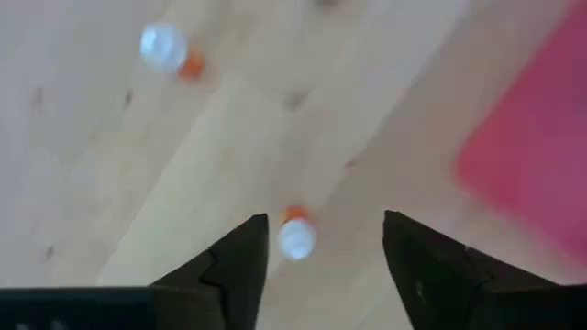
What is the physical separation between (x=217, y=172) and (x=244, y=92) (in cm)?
5.1

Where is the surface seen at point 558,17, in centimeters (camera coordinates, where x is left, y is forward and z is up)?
(-15.2, 17.1, 8.7)

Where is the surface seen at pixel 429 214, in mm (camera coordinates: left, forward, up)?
(-85, 188, -29)

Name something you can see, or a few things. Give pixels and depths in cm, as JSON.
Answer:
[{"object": "blurred orange-tipped whitish bottle", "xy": [295, 235], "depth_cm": 14.9}]

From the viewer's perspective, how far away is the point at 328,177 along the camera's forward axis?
183mm

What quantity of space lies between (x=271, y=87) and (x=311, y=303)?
0.463 feet

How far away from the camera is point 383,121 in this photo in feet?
0.584

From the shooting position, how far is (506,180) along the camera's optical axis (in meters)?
0.186

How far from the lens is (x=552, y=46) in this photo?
173mm

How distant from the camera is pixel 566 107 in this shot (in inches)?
7.07

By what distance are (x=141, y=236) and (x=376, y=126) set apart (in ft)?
0.528

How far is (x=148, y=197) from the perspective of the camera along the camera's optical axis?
0.596ft

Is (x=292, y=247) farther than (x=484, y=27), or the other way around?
(x=484, y=27)

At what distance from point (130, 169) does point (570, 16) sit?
0.896ft

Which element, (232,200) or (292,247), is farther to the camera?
(232,200)

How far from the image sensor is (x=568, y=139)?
7.20 inches

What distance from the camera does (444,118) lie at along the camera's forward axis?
0.179 metres

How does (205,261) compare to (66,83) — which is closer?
(205,261)
